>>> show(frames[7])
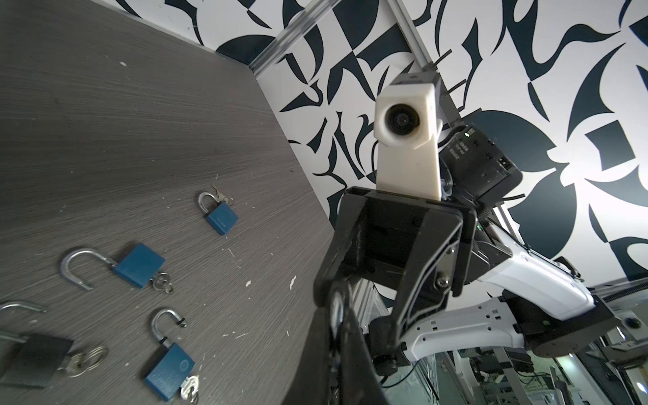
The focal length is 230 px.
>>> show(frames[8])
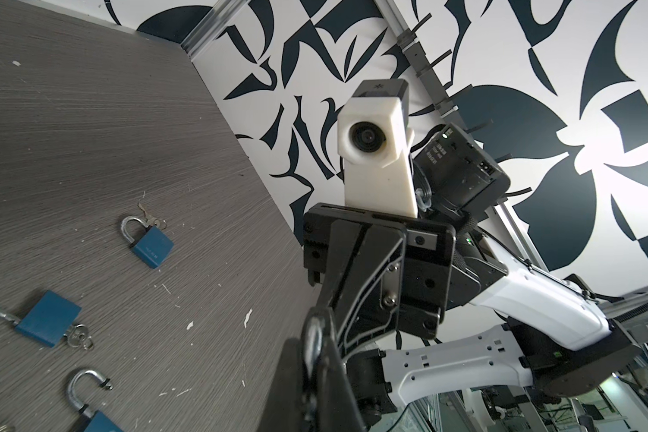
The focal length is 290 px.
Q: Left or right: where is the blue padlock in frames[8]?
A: left
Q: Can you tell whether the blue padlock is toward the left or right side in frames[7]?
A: left
